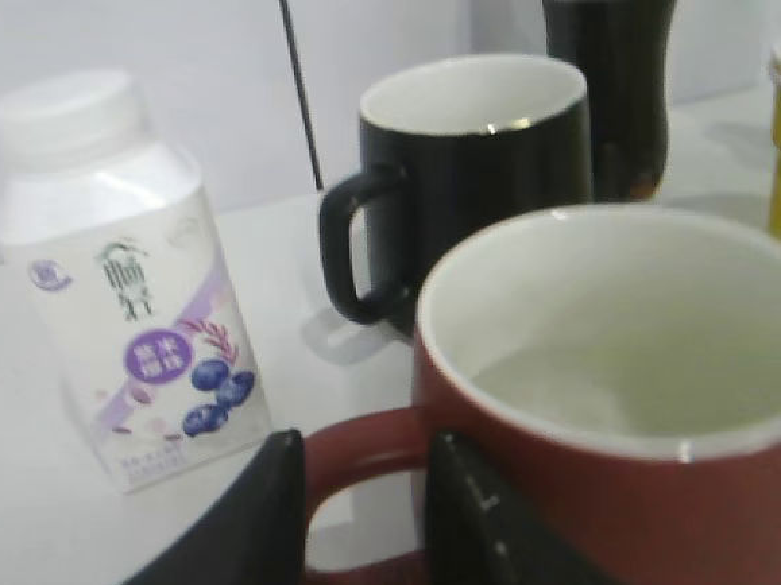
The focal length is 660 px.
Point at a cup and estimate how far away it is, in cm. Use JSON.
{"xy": [476, 140], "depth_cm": 20.6}
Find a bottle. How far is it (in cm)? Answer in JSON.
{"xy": [108, 235], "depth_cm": 17.3}
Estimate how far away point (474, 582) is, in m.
0.083
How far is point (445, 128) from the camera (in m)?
0.268
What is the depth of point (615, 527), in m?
0.100
